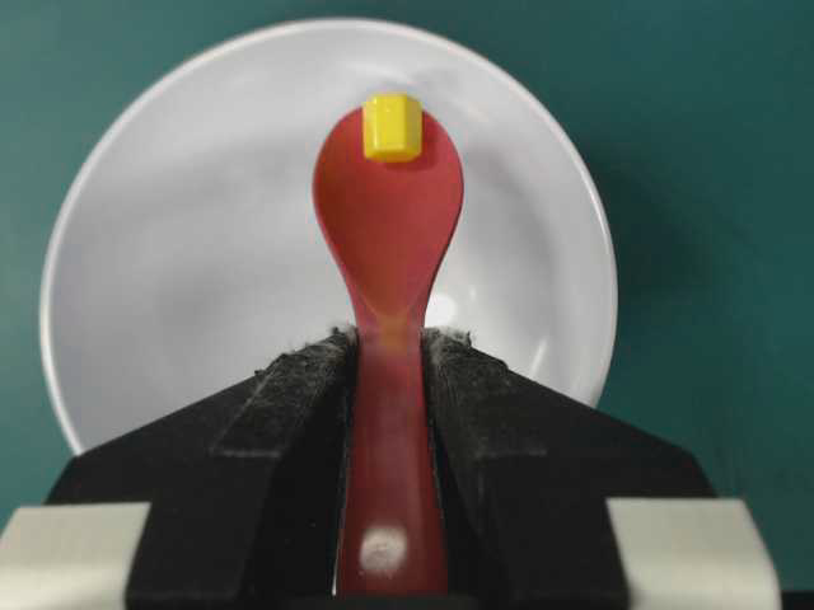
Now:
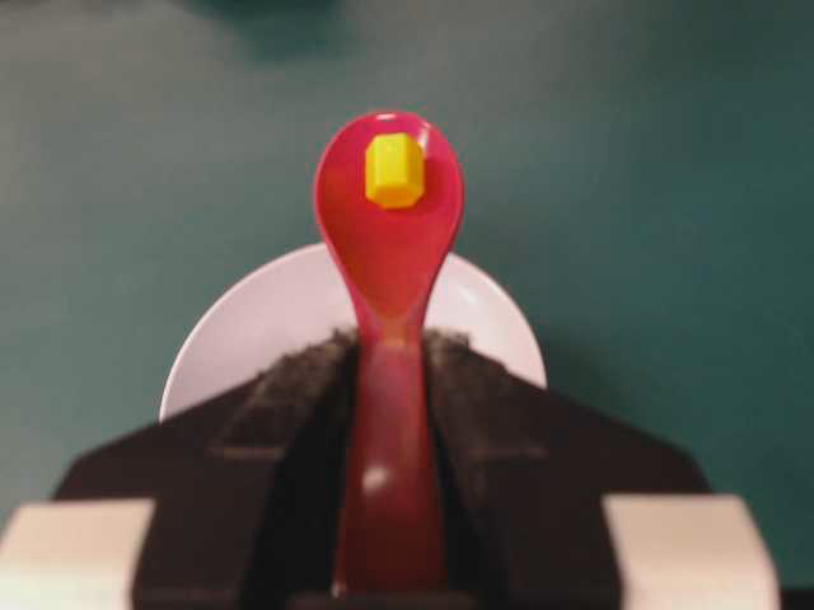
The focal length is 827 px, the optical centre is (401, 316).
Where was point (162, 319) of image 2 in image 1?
[71, 103]
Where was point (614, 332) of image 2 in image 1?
[701, 162]
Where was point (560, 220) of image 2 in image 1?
out of view
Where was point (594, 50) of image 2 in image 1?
out of view
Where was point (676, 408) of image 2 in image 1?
[773, 283]
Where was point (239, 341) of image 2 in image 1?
[165, 170]
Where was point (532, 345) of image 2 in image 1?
[595, 225]
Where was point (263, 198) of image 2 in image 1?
out of view
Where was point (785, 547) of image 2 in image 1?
out of view
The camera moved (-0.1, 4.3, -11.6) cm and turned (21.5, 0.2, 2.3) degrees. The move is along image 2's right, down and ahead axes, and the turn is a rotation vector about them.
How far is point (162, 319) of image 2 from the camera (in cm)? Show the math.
In image 1: (71, 103)
Lens distortion: small
Without the rotation = (71, 103) rotated by (-21.5, -0.2, -2.3) degrees = (73, 431)
Parallax in y = 431 - 319 = 112 px
Pixels from centre = 431 - 316 = 115 px
Depth = (focal length * move down - pixels from centre * move ahead) / parallax = (827 * 4.3 - 115 * (-11.6)) / 112 = (3556.1 - (-1334)) / 112 = 4890.1 / 112 = 43.7 cm
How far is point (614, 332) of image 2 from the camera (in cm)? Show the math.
In image 1: (701, 162)
Lens distortion: small
Without the rotation = (701, 162) rotated by (-21.5, -0.2, -2.3) degrees = (697, 464)
Parallax in y = 464 - 332 = 132 px
Pixels from centre = 464 - 316 = 148 px
Depth = (focal length * move down - pixels from centre * move ahead) / parallax = (827 * 4.3 - 148 * (-11.6)) / 132 = (3556.1 - (-1716.8)) / 132 = 5272.9 / 132 = 39.9 cm
